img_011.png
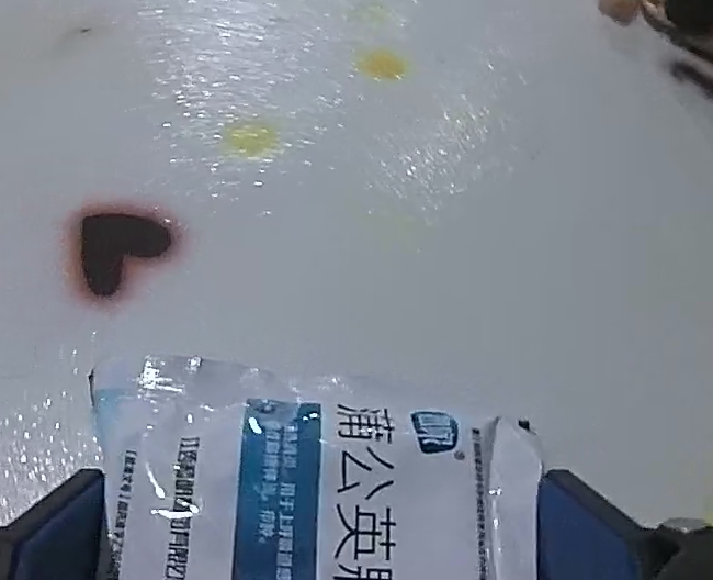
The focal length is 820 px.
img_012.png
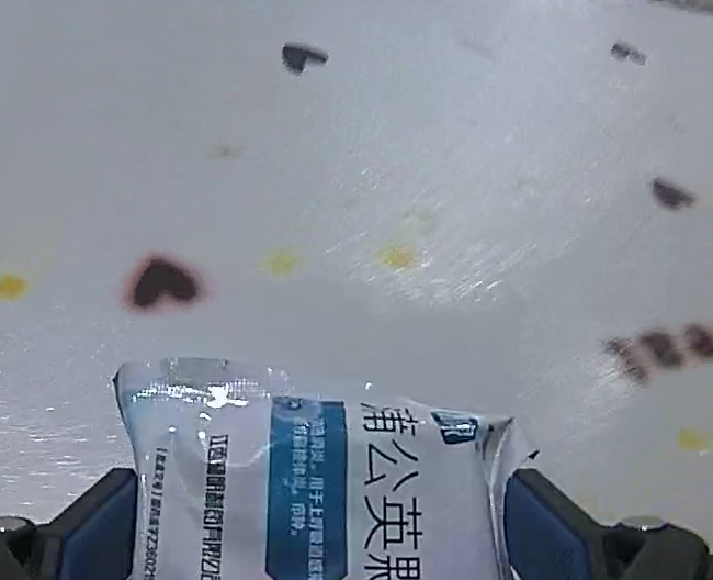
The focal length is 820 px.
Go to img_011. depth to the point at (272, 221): 0.205 m
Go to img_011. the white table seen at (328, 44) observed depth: 0.249 m
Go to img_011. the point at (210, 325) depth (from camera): 0.186 m
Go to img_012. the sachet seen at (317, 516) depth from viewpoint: 0.135 m
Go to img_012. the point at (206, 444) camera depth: 0.141 m
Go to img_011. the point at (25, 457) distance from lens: 0.162 m
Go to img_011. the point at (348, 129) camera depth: 0.227 m
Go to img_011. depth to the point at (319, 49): 0.247 m
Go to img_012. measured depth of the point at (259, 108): 0.415 m
